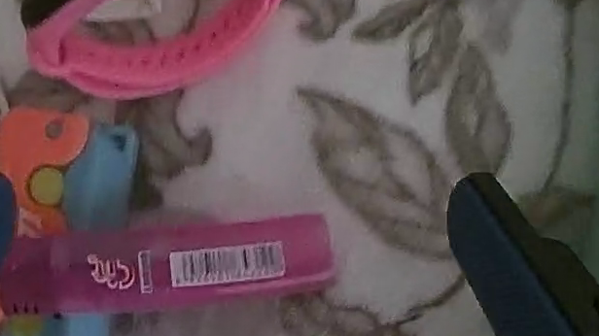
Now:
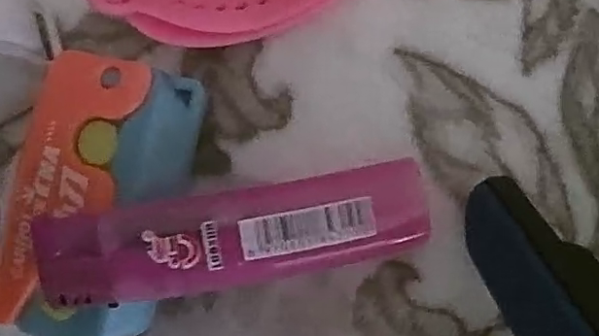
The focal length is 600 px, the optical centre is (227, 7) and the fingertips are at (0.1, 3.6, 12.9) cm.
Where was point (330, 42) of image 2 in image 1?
[241, 86]
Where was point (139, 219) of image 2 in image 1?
[86, 247]
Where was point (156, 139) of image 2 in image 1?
[97, 181]
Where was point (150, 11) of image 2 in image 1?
[84, 69]
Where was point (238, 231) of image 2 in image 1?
[169, 262]
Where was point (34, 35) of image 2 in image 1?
out of view
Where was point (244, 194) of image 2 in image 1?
[175, 225]
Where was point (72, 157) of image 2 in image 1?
[26, 200]
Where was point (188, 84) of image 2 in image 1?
[121, 131]
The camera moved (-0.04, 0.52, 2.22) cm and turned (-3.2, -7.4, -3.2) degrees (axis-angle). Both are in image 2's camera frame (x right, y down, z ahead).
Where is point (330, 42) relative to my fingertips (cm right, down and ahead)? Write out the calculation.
Same point in image 1: (241, 86)
Lens distortion: small
Corrected for the turn = (241, 86) rotated by (3.2, 7.4, 3.2) degrees = (315, 56)
Parallax in x = 315 − 330 = -15 px
Pixels from centre = 315 − 227 = 88 px
Depth = (focal length × move right − pixels from centre × move ahead) / parallax = (600 × (-0.04) − 88 × 2.22) / (-15) = (-24 − 195.36) / (-15) = -219.36 / (-15) = 14.6 cm
Right of the camera = (x − centre x) × depth / focal length = (330 − 227) × 14.6 / 600 = 2.5 cm
Down from the camera = (y − centre y) × depth / focal length = (42 − 7) × 14.6 / 600 = 0.9 cm
From the fingertips = (right, down, depth) − fingertips = (2.5, 0.9, 14.6) − (0.1, 3.6, 12.9) = (2.4, -2.7, 1.7) cm
If I closed now, would that point be between the fingertips? no
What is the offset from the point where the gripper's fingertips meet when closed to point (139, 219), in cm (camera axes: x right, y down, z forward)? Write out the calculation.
Same point in image 1: (86, 247)
Lens distortion: too large to triangulate
Depth by eye ≈ 11.1 cm
Right of the camera ≈ -1.7 cm
Down from the camera ≈ 4.1 cm
From the fingertips = (right, down, depth) − fingertips = (-1.7, 4.1, 11.1) − (0.1, 3.6, 12.9) = (-1.8, 0.5, -1.8) cm
If I closed now, would that point be between the fingertips? yes
